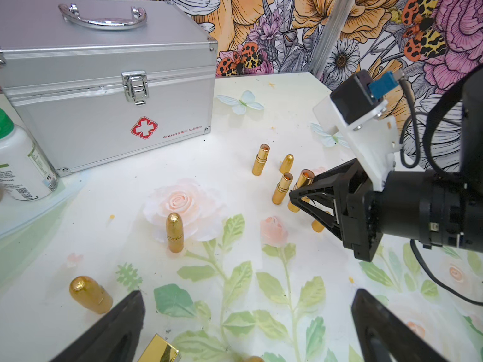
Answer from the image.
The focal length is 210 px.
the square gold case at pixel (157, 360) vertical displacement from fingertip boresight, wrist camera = 9.4 cm down
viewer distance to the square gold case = 15.8 cm
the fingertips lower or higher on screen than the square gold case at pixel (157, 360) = higher
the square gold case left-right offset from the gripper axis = 6.9 cm left
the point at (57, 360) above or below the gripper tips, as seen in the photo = below
